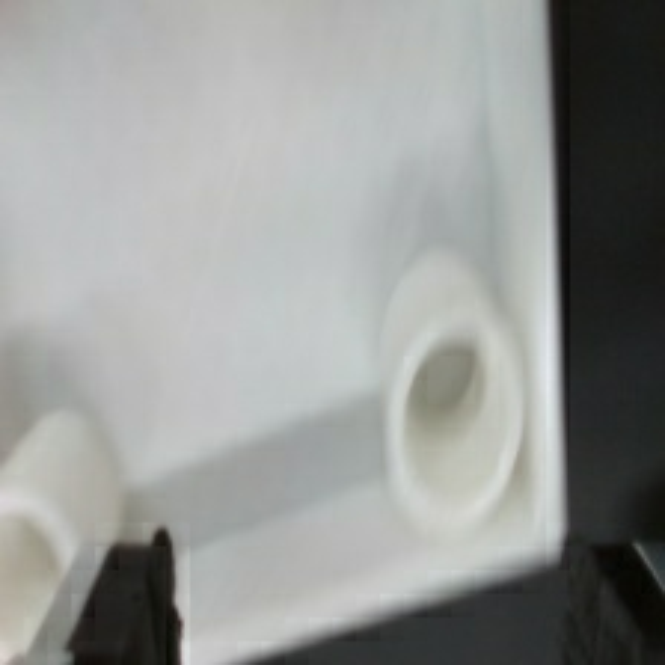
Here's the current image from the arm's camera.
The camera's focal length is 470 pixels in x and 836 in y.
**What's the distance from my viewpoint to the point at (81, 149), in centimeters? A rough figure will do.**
13 centimeters

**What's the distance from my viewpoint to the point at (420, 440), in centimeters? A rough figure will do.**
14 centimeters

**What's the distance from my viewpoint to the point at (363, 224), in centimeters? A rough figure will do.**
14 centimeters

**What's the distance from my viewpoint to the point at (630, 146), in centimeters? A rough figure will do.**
14 centimeters

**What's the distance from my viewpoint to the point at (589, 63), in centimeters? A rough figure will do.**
13 centimeters

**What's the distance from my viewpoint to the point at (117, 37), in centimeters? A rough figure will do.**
13 centimeters

